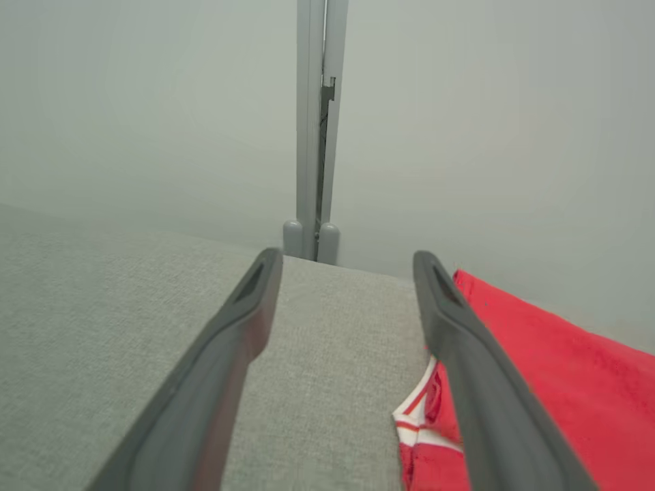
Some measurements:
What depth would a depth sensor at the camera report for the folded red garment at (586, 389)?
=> About 20.7 cm from the camera.
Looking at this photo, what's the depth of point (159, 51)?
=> I'd estimate 53.1 cm.
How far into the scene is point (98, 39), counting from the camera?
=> Around 54.7 cm.
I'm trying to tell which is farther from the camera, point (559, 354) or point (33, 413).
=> Point (559, 354), by depth.
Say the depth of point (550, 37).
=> It's roughly 39.1 cm from the lens.
